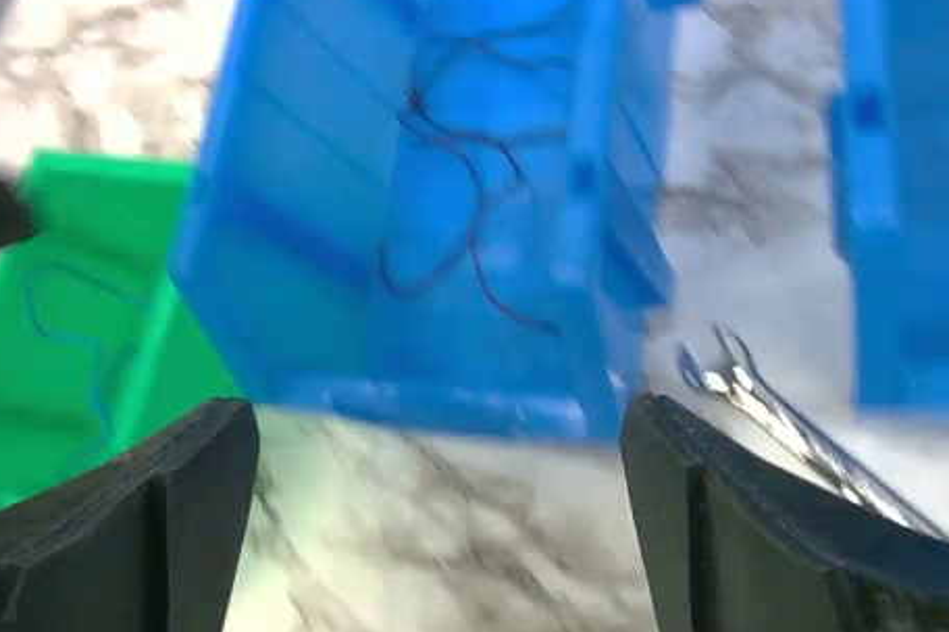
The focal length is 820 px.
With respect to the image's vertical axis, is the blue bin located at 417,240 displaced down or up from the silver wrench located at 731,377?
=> Up.
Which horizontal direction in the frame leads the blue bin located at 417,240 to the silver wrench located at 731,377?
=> Right.
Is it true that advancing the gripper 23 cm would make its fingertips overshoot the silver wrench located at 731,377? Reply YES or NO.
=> YES.
